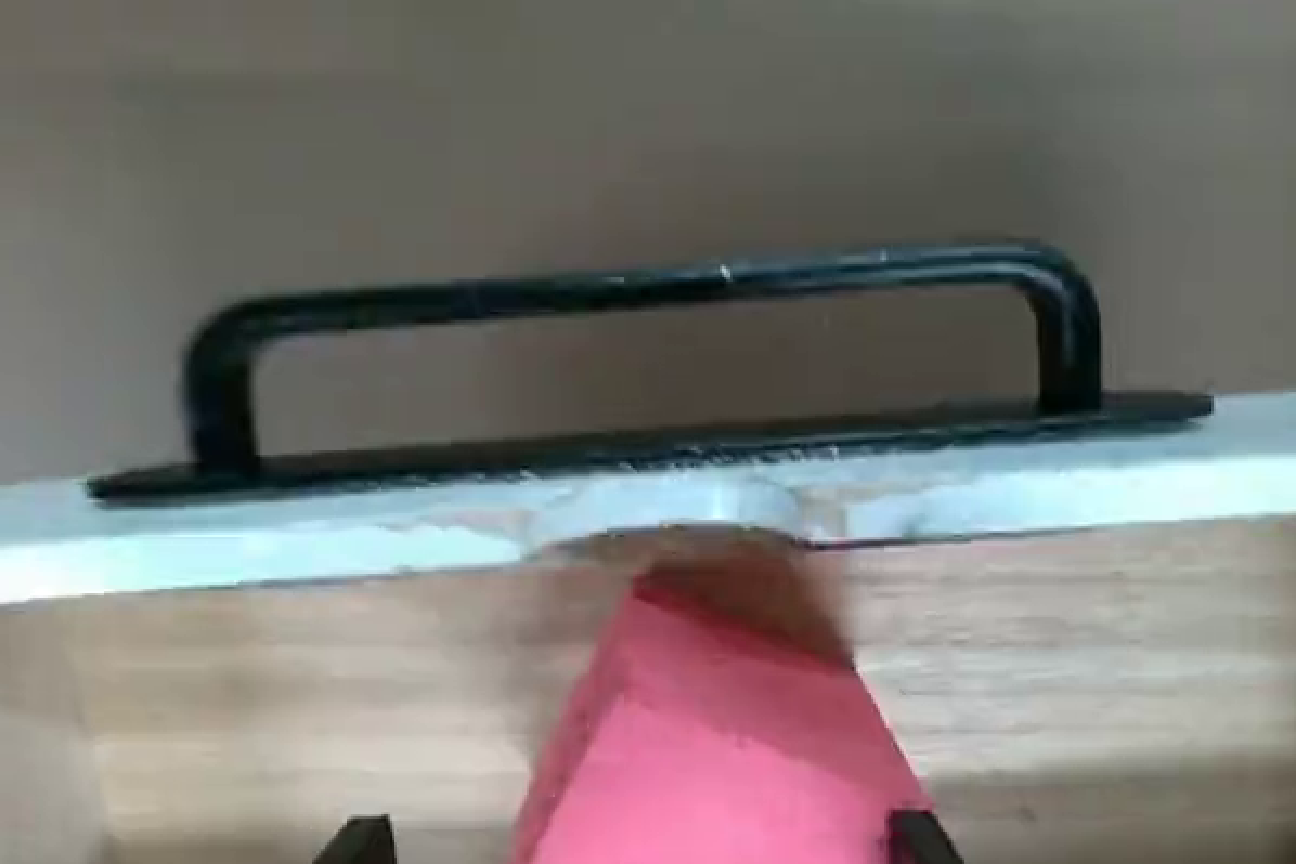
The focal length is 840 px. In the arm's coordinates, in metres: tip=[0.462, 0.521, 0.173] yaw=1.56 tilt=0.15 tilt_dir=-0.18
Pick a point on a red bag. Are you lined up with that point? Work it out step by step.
Red bag: pixel (707, 826)
Spot straight below the gripper: (650, 817)
Error right in the image ≈ 0.011 m
Error up in the image ≈ 0.011 m
Image right, in the arm's axes = (cos(yaw), sin(yaw)) = (cos(1.56), sin(1.56)) = (0.011, 1.000)
Image up, in the arm's axes = (-sin(yaw), cos(yaw)) = (-1.000, 0.011)
Move = error right × image right + error up × image up = 0.011 × (0.011, 1.000) + 0.011 × (-1.000, 0.011) = (-0.011, 0.011) m
Goal = tip + move = (0.462, 0.521) + (-0.011, 0.011) = (0.451, 0.532) m
Length of the move = √((-0.011)² + 0.011²) = 0.016 m
Lined up (within 0.02 m)? 0.016 < 0.02, so yes
